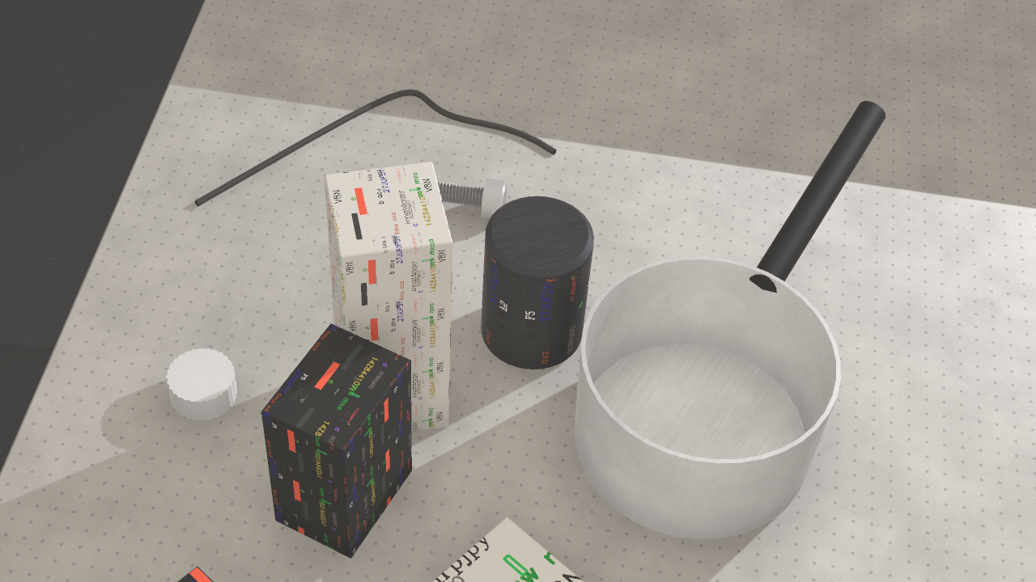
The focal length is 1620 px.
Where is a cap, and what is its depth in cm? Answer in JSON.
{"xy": [201, 384], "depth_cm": 110.9}
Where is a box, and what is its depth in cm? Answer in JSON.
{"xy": [339, 439], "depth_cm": 96.1}
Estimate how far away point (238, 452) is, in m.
1.102
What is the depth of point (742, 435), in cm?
112.5
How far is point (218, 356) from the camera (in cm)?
112.5
